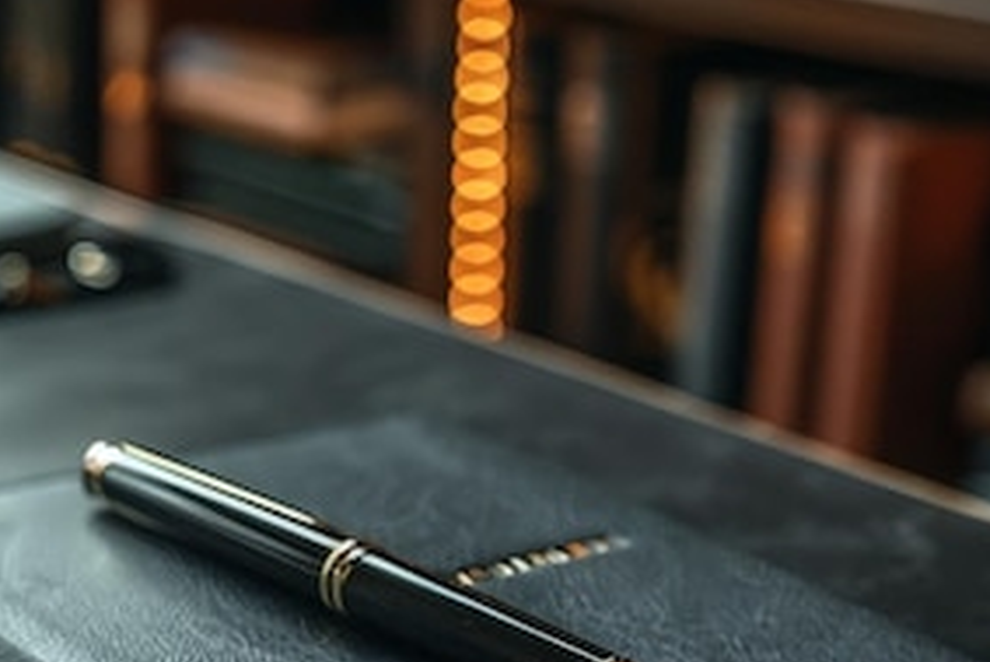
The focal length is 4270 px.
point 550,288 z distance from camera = 2.4 metres.
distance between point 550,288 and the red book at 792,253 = 0.2 metres.
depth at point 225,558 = 1.4 metres.
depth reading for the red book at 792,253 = 2.3 metres.
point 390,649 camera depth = 1.4 metres.
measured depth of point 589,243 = 2.4 metres.
